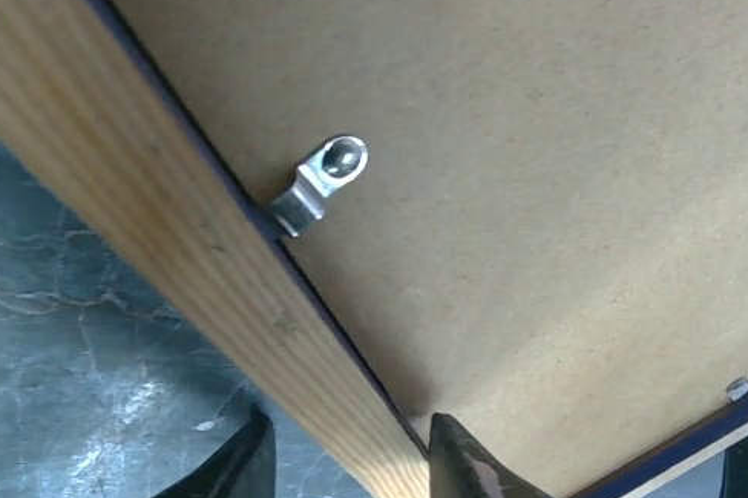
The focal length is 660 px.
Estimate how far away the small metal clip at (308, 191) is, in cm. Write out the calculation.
Actual size ≈ 1.6 cm
Edge pixels: (281, 224), (355, 138)
Apparent size = sqrt((355 - 281)^2 + (224 - 138)^2) = 113 px
Depth = focal length * actual size / apparent size = 660 * 1.6 / 113 = 9.3 cm
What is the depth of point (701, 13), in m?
0.099
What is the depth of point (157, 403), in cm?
12.8
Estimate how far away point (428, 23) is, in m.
0.085
